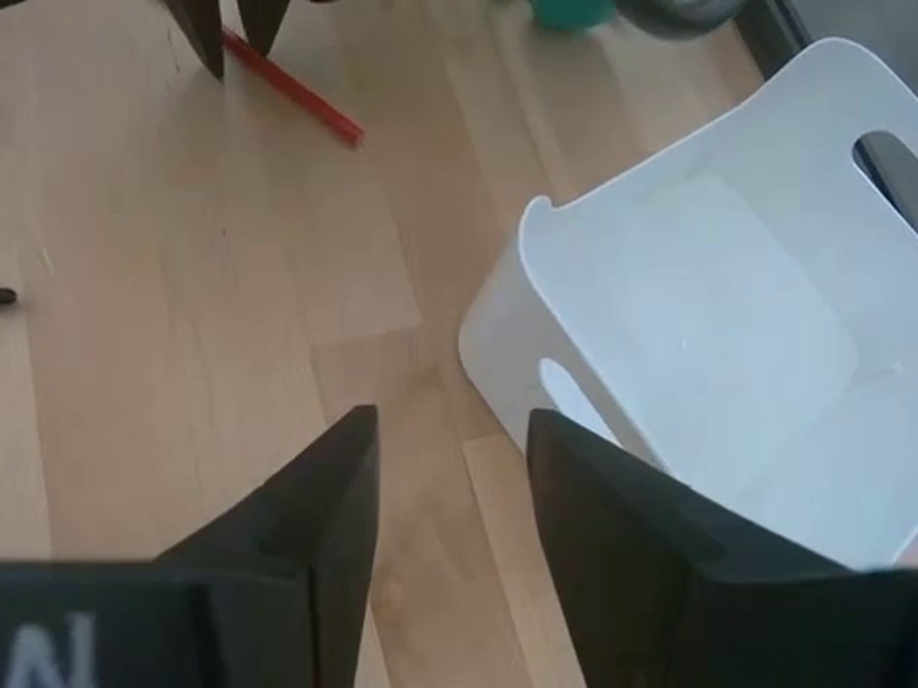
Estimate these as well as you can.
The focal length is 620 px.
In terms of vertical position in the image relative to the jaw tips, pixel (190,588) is further down.
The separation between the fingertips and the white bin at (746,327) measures 0.23 meters.
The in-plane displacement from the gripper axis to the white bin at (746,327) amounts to 0.15 meters to the right and 0.04 meters down.
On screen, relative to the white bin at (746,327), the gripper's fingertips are lower.
